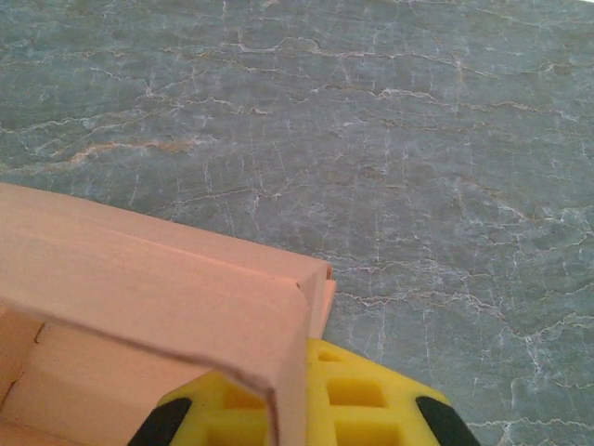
Point (561, 164) appears at a camera distance of 234 mm.
Point (291, 172) sits 236 mm from the camera.
The direct distance between point (174, 397) and point (561, 164) works out to 265 mm.
Seen from the camera, point (285, 139) lies at a depth of 247 mm.
From the lens, point (236, 56) is about 283 mm away.
Of point (495, 34) and point (24, 409), nearest the camera position is point (24, 409).
Measured from the camera, point (174, 397) is 65 mm away.
Point (291, 172) and point (495, 34) sit about 206 mm from each other.
